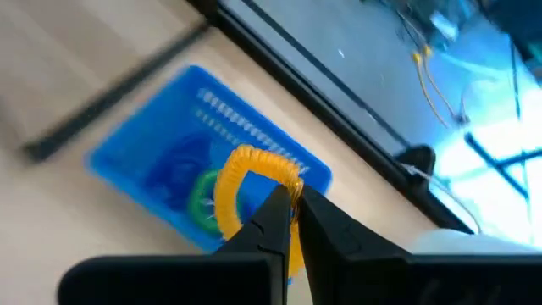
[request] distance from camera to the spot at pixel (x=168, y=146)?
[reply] Roughly 23.9 cm
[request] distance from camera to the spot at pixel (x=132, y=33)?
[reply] Roughly 27.6 cm
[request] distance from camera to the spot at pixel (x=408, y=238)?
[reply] Roughly 33.9 cm
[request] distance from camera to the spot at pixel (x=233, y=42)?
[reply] Roughly 33.3 cm
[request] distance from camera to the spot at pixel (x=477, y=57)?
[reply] Roughly 277.6 cm
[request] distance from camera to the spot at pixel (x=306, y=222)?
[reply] Roughly 8.7 cm
